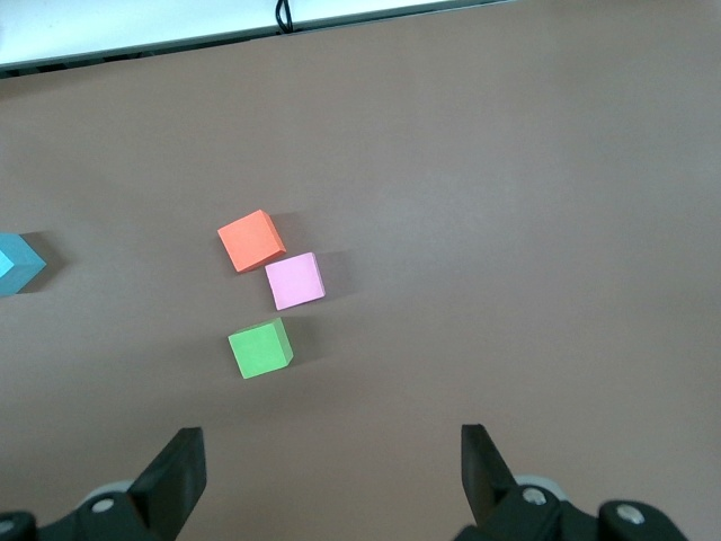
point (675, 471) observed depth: 627 millimetres
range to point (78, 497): 617 millimetres
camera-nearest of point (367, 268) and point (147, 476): point (147, 476)
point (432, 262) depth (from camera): 618 millimetres
